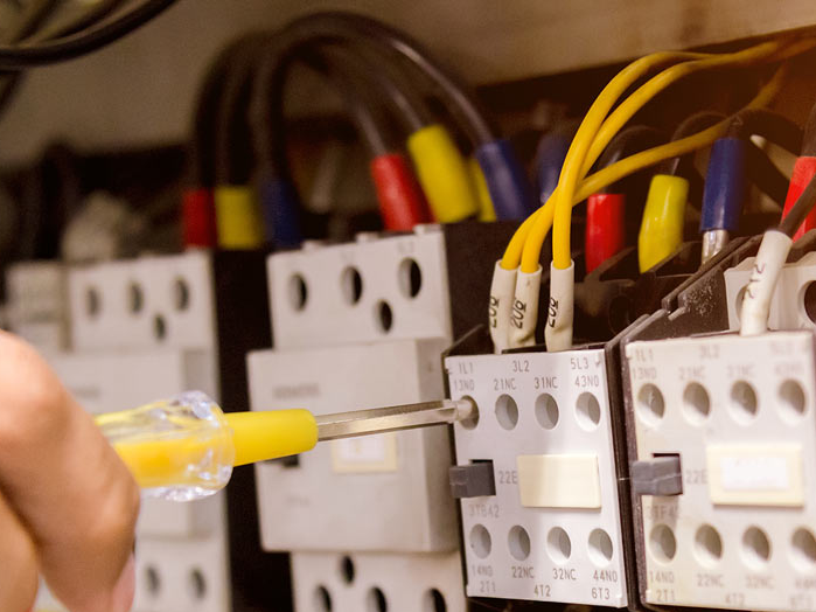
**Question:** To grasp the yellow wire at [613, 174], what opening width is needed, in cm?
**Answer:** 0.3 centimeters

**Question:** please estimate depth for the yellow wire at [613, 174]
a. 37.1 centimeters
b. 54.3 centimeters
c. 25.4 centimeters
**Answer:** a.

